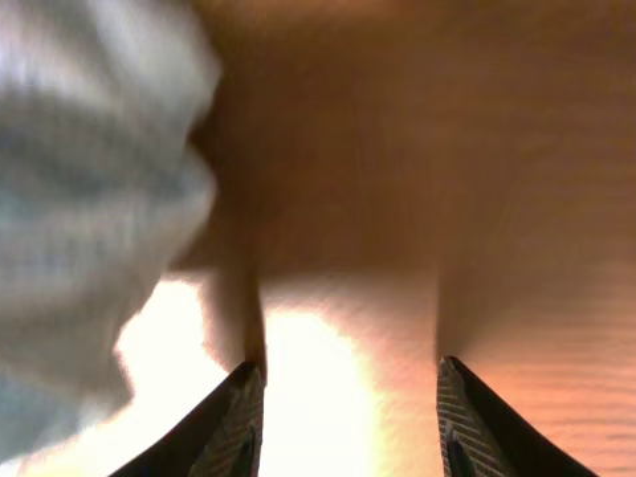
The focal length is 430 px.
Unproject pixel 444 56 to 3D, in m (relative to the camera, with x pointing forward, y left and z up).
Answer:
(0.074, -0.022, 0.032)

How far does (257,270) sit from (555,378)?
77 mm

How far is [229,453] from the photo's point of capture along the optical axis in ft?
0.236

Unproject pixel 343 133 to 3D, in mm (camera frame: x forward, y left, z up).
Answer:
(79, -5, 19)

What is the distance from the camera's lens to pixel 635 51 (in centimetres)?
7.4

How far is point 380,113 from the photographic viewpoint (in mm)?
77

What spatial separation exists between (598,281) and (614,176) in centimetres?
2.4

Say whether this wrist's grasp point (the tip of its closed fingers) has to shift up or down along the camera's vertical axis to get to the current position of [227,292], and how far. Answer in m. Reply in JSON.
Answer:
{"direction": "up", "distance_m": 0.023}

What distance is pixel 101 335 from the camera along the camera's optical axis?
0.086 meters

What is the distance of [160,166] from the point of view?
7.8cm

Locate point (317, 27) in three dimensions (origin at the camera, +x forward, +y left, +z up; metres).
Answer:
(0.072, 0.000, 0.035)

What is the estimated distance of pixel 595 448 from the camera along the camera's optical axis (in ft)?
0.368

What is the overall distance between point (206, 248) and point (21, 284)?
1.22 inches

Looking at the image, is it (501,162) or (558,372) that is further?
(558,372)

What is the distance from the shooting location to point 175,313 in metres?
0.091

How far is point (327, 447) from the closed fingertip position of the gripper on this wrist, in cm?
2.2

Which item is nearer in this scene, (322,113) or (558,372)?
(322,113)

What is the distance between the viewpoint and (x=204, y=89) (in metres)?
0.075

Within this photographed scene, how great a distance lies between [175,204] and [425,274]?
0.052 meters

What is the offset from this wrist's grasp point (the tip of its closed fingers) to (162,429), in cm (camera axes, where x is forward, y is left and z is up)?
(0.8, 4.3, -1.0)

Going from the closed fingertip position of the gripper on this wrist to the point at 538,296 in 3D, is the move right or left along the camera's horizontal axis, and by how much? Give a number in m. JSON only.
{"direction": "right", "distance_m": 0.043}

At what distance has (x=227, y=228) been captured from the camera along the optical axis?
0.085m

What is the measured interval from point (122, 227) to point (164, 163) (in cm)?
1.4

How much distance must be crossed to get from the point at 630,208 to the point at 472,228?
1.35 inches
